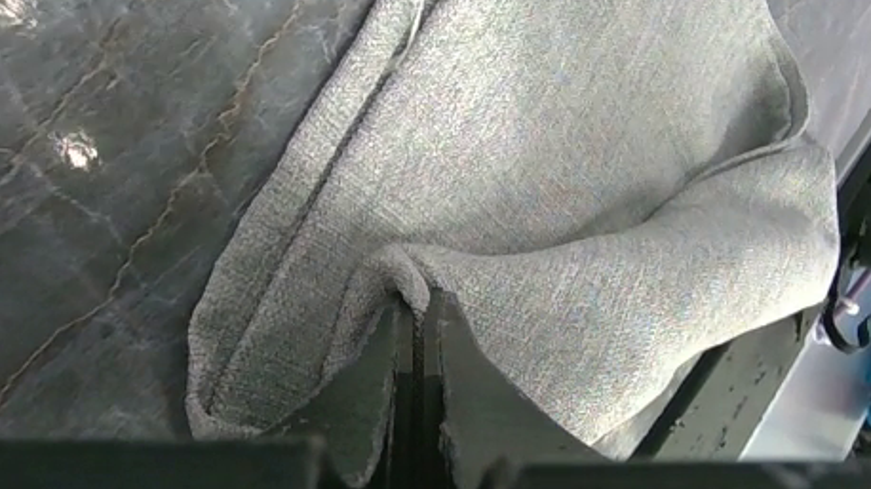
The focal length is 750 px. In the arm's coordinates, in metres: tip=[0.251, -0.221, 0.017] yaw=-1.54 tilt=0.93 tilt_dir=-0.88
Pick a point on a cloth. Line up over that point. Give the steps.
Cloth: pixel (580, 156)
Where the gripper would land: (378, 292)
Error right in the picture ~ 0.074 m
Error up in the picture ~ 0.014 m
Picture right, in the arm's axes = (cos(yaw), sin(yaw)) = (cos(-1.54), sin(-1.54)) = (0.031, -1.000)
Picture up, in the arm's axes = (-sin(yaw), cos(yaw)) = (1.000, 0.031)
Move = error right * picture right + error up * picture up = 0.074 * (0.031, -1.000) + 0.014 * (1.000, 0.031) = (0.016, -0.074) m
New position = tip + move = (0.251, -0.221) + (0.016, -0.074) = (0.267, -0.295) m
Length of the move = sqrt(0.016**2 + (-0.074)**2) = 0.076 m
Lined up before moving (within 0.02 m)? 0.076 >= 0.02, so no
